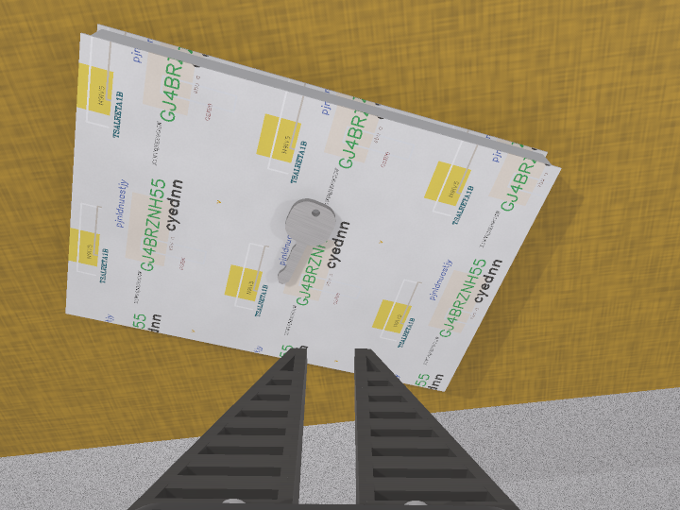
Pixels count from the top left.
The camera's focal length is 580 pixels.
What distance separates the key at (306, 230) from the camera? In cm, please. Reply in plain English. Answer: The photo places the key at (306, 230) at a depth of 28.4 cm.
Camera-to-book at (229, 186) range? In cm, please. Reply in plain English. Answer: In camera coordinates, the book at (229, 186) has a depth of 27.5 cm.
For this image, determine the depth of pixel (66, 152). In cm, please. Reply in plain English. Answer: Pixel (66, 152) sits 28.7 cm from the camera.
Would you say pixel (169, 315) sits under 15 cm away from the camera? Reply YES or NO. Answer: NO
